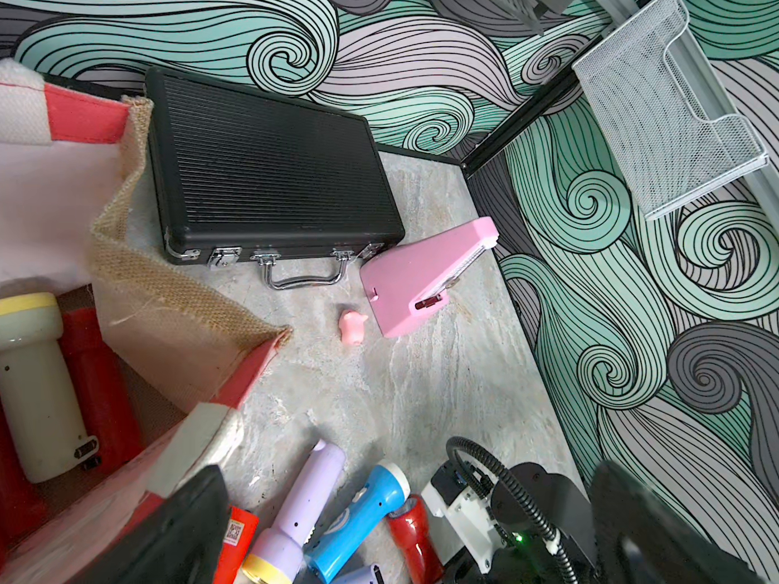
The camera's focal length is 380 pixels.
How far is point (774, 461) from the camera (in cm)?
53.9
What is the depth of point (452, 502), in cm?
37.0
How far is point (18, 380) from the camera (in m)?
0.26
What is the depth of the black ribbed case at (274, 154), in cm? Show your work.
Real size: about 21.1 cm
Edges: (271, 93), (280, 258)
Size in the image = sqrt((280 - 271)^2 + (258 - 93)^2) = 165 px
Depth = focal length * real size / size in the image = 380 * 21.1 / 165 = 48.6 cm
